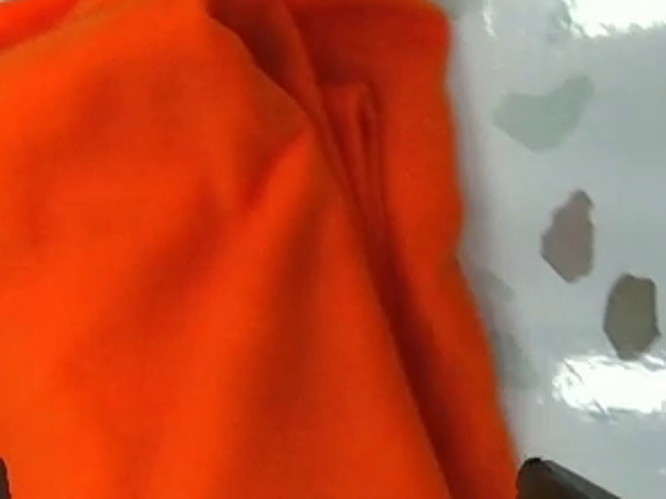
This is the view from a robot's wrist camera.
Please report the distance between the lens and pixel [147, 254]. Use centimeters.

21.8

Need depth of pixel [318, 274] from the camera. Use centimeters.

20.9

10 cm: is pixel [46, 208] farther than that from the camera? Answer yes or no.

Yes

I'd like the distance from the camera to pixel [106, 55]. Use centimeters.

19.1

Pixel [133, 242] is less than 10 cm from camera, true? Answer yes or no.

No

